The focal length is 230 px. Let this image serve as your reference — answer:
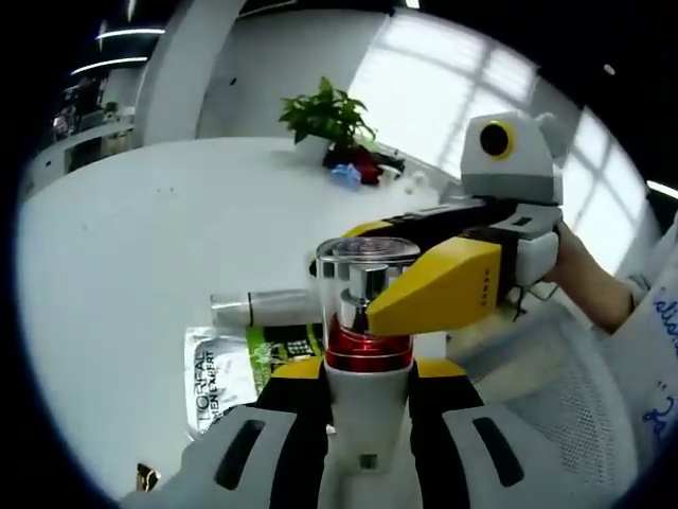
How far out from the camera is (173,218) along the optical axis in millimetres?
273

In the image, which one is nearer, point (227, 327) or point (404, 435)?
point (404, 435)

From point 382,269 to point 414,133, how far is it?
2240mm

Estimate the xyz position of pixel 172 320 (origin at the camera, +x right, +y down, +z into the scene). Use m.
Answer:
(-0.188, 0.059, 0.159)

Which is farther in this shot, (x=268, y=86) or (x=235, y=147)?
(x=268, y=86)

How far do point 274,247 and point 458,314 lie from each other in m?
0.307

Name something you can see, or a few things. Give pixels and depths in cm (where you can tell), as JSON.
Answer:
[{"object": "silver sachet", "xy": [219, 376], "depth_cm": 14.6}, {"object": "clear tube", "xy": [265, 308]}, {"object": "potted plant", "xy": [328, 115], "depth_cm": 73.3}, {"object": "green packet", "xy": [284, 348], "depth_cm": 19.1}, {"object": "white tabletop", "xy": [138, 245]}, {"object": "bottle", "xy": [367, 349], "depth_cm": 8.3}]

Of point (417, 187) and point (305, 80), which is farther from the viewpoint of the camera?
point (305, 80)

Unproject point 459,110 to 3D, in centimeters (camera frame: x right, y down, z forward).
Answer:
(94.8, -145.4, 165.3)

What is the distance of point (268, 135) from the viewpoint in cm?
211.6

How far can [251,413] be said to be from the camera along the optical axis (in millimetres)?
55

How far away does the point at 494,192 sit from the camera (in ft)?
0.425

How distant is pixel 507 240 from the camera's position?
70 millimetres

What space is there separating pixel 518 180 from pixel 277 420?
16.7cm

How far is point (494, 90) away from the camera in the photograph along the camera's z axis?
1437 mm

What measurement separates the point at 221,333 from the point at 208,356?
0.096ft

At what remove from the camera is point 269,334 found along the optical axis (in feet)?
0.648

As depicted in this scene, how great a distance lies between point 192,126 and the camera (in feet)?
5.704
